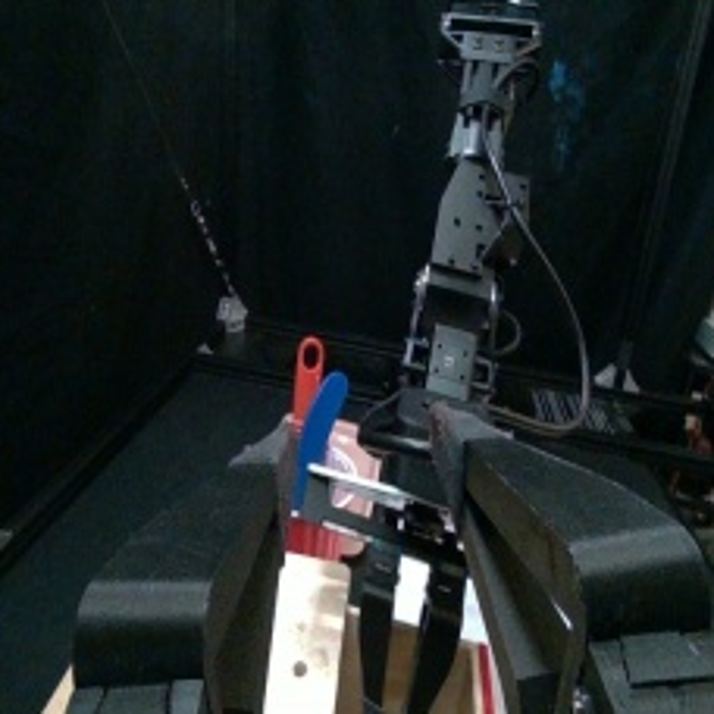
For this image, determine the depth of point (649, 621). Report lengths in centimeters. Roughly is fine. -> 7 cm
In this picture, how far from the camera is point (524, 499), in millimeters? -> 88 mm
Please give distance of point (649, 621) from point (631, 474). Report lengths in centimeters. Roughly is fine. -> 73 cm
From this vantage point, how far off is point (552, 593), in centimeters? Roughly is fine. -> 8 cm
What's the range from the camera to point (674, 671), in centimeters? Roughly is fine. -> 7 cm
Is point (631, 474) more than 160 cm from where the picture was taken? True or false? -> False
